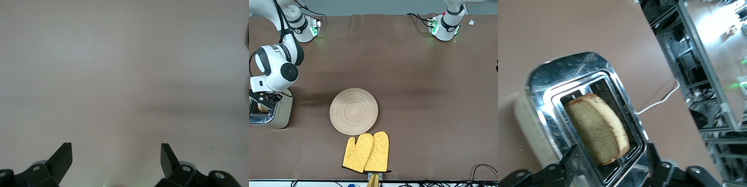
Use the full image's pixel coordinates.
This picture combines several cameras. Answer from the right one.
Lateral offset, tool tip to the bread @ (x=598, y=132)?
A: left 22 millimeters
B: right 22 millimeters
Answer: A
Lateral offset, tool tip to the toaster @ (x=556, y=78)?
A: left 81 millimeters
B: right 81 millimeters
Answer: A
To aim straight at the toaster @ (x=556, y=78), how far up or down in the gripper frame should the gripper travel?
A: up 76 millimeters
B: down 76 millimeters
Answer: A
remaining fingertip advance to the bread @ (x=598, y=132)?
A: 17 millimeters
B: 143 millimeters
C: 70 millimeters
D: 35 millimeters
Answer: D
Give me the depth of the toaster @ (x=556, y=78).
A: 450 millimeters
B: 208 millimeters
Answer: B
